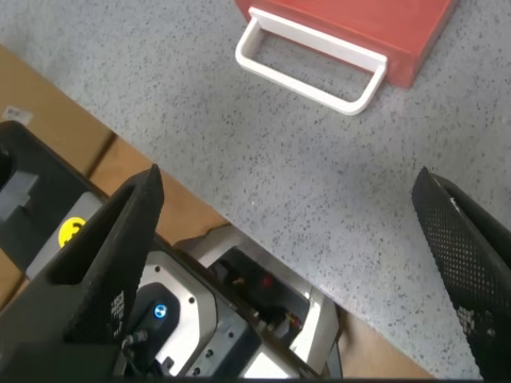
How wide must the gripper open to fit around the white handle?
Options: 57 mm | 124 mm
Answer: 57 mm
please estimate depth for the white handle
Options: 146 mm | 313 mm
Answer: 313 mm
